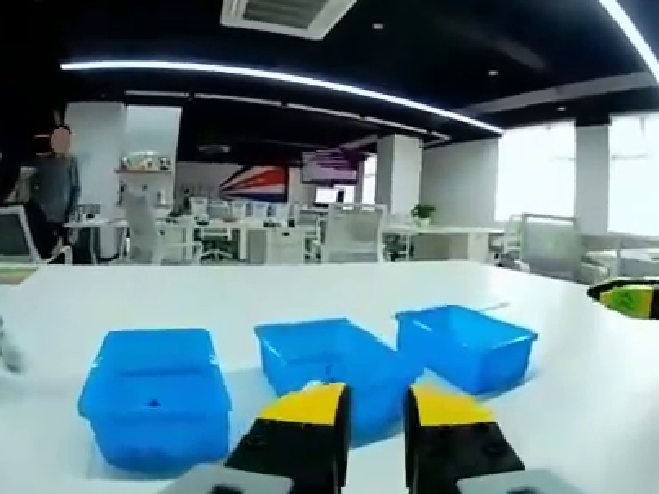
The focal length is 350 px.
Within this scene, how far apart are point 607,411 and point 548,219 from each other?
2.20 meters

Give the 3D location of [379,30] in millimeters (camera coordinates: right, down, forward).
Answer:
(399, -1933, 2601)

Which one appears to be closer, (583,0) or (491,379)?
(491,379)

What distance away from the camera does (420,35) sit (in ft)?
8.59

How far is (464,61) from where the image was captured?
118.97 inches

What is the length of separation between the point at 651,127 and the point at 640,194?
93.9 centimetres

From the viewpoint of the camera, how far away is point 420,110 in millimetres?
4438

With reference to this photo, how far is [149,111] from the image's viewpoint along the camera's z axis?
11.480 feet

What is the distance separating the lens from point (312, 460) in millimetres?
71

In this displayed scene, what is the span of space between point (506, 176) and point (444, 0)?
3363mm

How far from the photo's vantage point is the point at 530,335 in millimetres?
366

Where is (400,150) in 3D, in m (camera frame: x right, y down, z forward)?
(1.062, -1.457, 4.984)

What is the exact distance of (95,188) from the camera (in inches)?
154.47

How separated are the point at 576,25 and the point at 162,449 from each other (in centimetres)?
338.3

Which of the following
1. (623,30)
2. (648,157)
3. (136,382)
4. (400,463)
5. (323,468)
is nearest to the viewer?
(323,468)

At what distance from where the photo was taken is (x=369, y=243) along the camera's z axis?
8.865ft

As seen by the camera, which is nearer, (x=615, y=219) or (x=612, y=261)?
(x=612, y=261)
